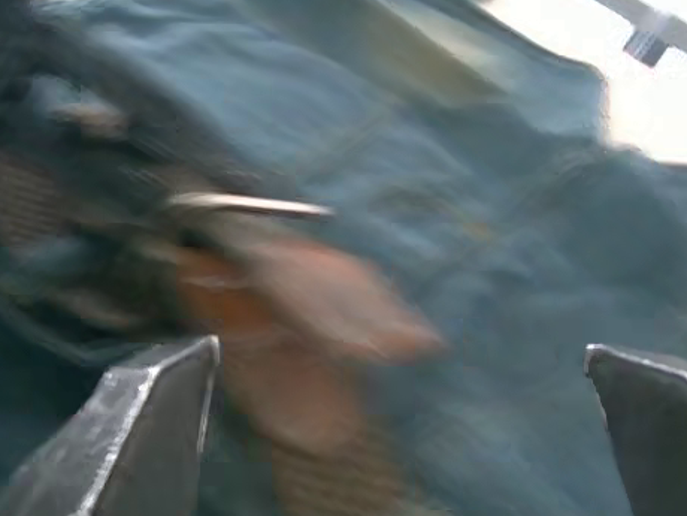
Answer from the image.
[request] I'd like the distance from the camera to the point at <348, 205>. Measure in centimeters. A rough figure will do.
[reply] about 25 centimeters
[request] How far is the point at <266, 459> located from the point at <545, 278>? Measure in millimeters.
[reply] about 157 millimeters
